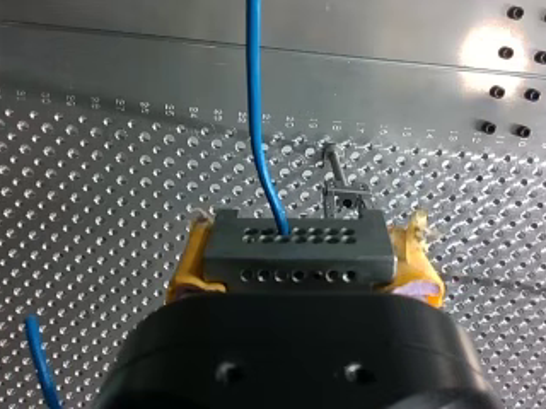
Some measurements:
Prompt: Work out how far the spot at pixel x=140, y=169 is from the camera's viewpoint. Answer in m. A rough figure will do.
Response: 0.45

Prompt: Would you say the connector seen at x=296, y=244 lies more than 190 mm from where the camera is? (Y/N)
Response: N

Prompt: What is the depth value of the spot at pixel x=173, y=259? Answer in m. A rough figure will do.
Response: 0.48

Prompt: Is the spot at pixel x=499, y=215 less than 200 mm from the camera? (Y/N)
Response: N

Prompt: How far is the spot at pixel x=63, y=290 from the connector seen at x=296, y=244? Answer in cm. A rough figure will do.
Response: 43

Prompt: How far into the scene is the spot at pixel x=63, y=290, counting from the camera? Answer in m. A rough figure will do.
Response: 0.50

